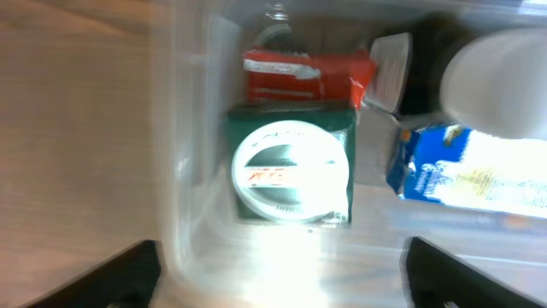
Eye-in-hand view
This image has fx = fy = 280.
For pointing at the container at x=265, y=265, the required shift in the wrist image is down.
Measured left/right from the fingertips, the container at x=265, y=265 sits 0.8 cm to the left.
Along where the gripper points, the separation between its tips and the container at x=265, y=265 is 10.7 cm.
